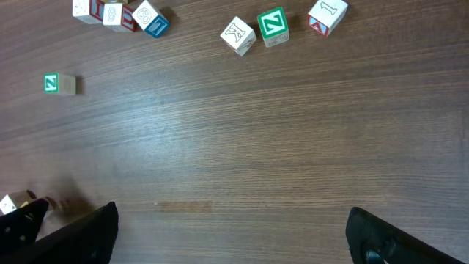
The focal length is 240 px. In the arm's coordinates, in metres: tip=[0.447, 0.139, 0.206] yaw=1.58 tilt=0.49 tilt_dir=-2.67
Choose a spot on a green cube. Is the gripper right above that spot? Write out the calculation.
Green cube: pixel (272, 19)
Spot straight below the gripper: (271, 160)
Error right in the picture ≈ 0.004 m
Error up in the picture ≈ 0.164 m
Picture right, in the arm's axes = (cos(yaw), sin(yaw)) = (cos(1.58), sin(1.58)) = (-0.009, 1.000)
Picture up, in the arm's axes = (-sin(yaw), cos(yaw)) = (-1.000, -0.009)
Move = error right · picture right + error up · picture up = 0.004 · (-0.009, 1.000) + 0.164 · (-1.000, -0.009) = (-0.164, 0.003) m
New position = tip + move = (0.447, 0.139) + (-0.164, 0.003) = (0.283, 0.142) m
Length of the move = √((-0.164)² + 0.003²) = 0.164 m
Lined up (within 0.02 m)? 0.164 ≥ 0.02, so no
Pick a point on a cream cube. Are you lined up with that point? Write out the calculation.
Cream cube: pixel (238, 35)
Spot straight below the gripper: (271, 160)
Error right in the picture ≈ -0.037 m
Error up in the picture ≈ 0.150 m
Picture right, in the arm's axes = (cos(yaw), sin(yaw)) = (cos(1.58), sin(1.58)) = (-0.009, 1.000)
Picture up, in the arm's axes = (-sin(yaw), cos(yaw)) = (-1.000, -0.009)
Move = error right · picture right + error up · picture up = -0.037 · (-0.009, 1.000) + 0.150 · (-1.000, -0.009) = (-0.150, -0.038) m
New position = tip + move = (0.447, 0.139) + (-0.150, -0.038) = (0.297, 0.101) m
Length of the move = √((-0.150)² + (-0.038)²) = 0.155 m
Lined up (within 0.02 m)? 0.155 ≥ 0.02, so no
